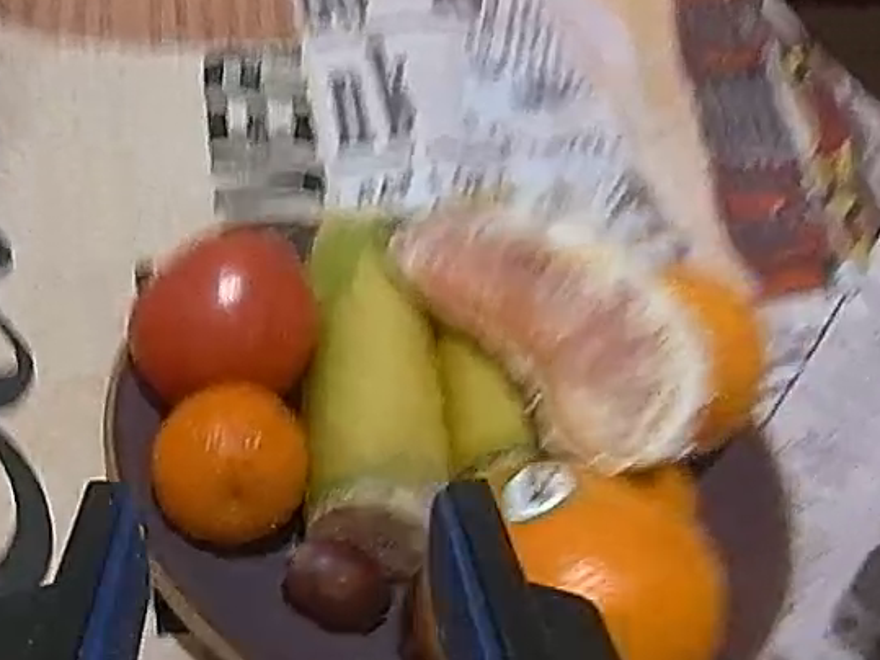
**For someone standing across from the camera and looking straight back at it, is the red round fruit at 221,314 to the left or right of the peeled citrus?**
right

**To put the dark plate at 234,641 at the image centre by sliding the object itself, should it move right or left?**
right

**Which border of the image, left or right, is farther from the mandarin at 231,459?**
right

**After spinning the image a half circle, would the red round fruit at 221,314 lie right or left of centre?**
right

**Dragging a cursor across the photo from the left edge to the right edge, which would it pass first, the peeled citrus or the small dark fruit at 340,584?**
the small dark fruit

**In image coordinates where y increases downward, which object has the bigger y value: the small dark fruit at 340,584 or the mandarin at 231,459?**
the small dark fruit

